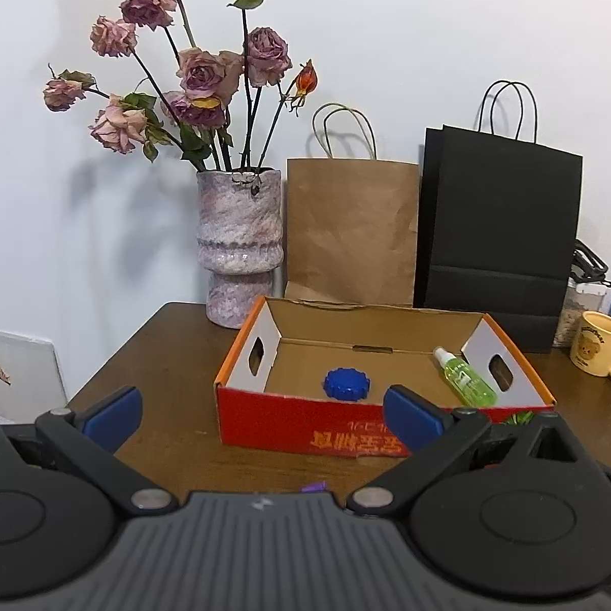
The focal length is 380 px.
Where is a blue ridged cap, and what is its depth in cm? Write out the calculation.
Pixel: (346, 384)
Edges: (323, 384), (370, 384)
Span in pixels = 370 - 323 = 47 px
Real span: about 5.6 cm
Depth = focal length * real span / span in pixels = 380 * 5.6 / 47 = 45.3 cm
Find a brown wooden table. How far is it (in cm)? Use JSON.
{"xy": [165, 363], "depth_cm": 49.4}
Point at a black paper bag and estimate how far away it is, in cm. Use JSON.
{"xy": [505, 231], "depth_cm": 47.0}
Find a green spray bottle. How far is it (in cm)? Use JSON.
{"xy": [467, 378], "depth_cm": 40.2}
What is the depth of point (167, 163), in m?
0.64
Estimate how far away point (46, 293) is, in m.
0.79
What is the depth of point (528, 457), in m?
0.06
